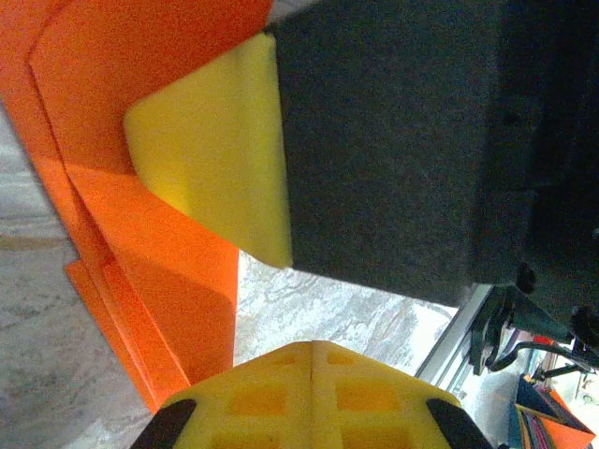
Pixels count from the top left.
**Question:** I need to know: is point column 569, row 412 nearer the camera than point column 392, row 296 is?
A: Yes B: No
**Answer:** B

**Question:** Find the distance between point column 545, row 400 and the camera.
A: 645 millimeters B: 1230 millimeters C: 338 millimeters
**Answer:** A

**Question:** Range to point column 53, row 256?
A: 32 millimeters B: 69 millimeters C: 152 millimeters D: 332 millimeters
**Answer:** B

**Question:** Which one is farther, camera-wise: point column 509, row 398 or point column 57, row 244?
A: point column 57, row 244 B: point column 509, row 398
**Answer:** B

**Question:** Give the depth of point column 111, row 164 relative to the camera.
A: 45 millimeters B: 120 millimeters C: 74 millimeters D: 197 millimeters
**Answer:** C

